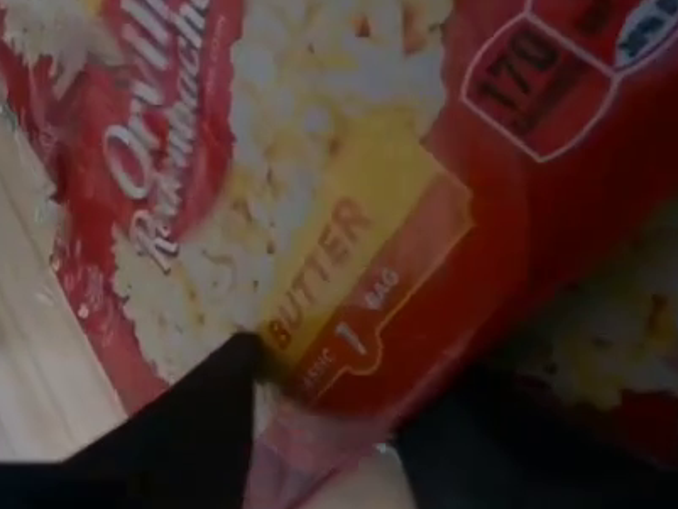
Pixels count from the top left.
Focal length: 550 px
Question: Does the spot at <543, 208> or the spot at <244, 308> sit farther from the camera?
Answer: spot at <244, 308>

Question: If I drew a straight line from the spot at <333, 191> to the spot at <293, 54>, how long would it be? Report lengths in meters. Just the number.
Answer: 0.02

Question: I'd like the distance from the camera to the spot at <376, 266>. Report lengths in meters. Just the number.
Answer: 0.08

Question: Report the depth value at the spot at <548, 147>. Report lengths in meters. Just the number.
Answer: 0.06

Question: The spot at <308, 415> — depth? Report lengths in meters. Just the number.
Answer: 0.10

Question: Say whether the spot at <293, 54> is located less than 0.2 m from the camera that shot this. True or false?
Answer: true

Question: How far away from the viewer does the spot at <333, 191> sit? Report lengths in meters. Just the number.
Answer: 0.08

